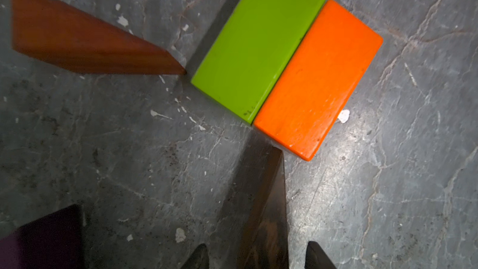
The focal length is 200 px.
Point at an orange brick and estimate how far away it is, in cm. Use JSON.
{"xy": [338, 48], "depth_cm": 8.3}
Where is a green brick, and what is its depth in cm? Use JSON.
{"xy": [246, 59], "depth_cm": 8.1}
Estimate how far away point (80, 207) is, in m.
0.107
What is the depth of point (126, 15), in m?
0.105
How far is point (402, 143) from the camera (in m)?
0.116
